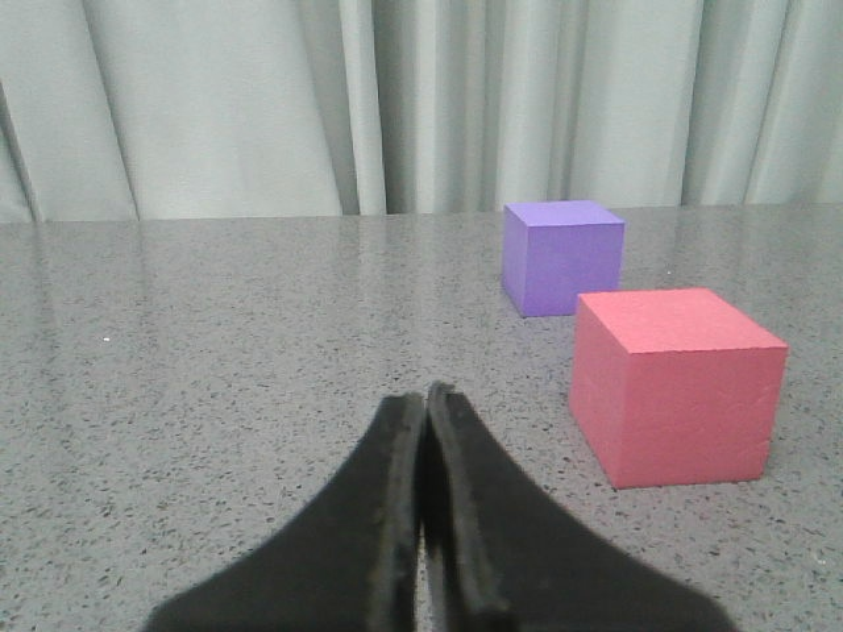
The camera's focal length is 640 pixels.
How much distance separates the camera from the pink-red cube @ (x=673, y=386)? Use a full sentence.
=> Along the camera's viewing axis, the pink-red cube @ (x=673, y=386) is 9.4 in out.
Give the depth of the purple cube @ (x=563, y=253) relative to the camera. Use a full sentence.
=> The photo places the purple cube @ (x=563, y=253) at a depth of 15.5 in.
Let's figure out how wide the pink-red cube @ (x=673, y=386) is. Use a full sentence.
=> To fit around the pink-red cube @ (x=673, y=386), the fingers should spread 3.3 in.
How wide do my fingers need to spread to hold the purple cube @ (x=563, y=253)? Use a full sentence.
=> From the image, the width of the purple cube @ (x=563, y=253) is estimated at 3.2 in.
